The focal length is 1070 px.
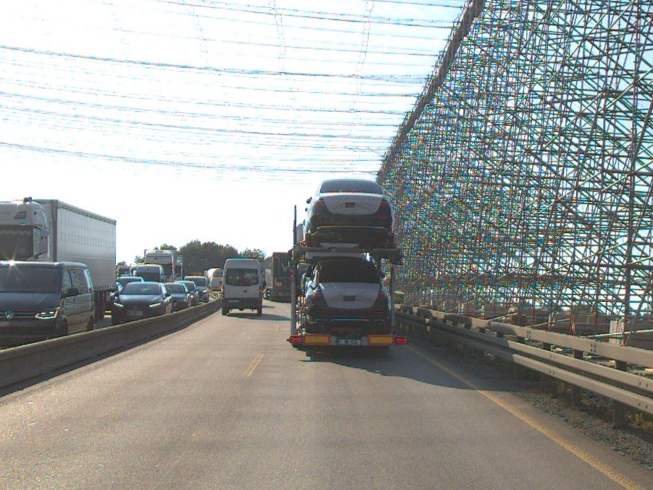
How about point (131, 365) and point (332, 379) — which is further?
point (131, 365)

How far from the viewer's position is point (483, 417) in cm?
1244

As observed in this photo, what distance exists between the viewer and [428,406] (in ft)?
44.8

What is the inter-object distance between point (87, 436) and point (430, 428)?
3595 mm

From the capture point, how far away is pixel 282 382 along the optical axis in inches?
668

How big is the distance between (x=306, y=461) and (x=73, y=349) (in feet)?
39.6

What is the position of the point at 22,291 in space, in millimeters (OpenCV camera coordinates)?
(-6606, 980, 23567)

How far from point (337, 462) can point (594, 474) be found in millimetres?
2220

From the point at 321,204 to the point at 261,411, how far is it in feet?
32.5

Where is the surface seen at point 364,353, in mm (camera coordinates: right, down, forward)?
(869, 2357, 24263)

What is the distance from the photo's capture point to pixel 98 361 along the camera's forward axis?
838 inches

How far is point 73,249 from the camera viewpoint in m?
37.5

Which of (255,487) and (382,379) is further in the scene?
(382,379)

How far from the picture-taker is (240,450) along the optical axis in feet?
32.2

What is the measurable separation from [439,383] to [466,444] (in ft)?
21.6

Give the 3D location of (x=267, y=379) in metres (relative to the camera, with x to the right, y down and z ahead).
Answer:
(-0.96, 2.09, 17.55)

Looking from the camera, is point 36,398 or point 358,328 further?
point 358,328

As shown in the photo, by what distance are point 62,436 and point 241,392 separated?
4731mm

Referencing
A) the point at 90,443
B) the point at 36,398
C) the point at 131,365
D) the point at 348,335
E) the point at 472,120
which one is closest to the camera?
the point at 90,443

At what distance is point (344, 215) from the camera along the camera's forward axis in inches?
877

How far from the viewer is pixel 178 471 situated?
8925mm

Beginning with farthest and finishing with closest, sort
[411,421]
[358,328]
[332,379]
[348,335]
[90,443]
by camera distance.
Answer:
[348,335] > [358,328] > [332,379] > [411,421] > [90,443]

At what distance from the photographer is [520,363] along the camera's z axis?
59.3ft
